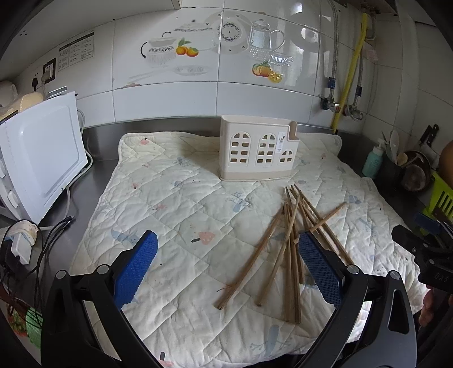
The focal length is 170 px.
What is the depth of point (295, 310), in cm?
16.9
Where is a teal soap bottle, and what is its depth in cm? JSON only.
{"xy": [373, 162], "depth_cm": 48.3}
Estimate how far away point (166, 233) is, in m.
0.27
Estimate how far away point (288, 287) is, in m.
0.20
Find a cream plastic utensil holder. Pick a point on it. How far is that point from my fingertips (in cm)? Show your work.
Where the fingertips would meet: at (228, 228), depth ≈ 13.1 cm
Cream plastic utensil holder: at (258, 148), depth ≈ 38.0 cm
Forward = object depth - fingertip depth = 38.0 - 13.1 = 24.9 cm
Right of the fingertips ≈ 6.7 cm
Down from the fingertips ≈ -11.1 cm
Straight-line distance = √(forward² + right² + down²) = √(24.9² + 6.7² + (-11.1)²) = 28.1 cm
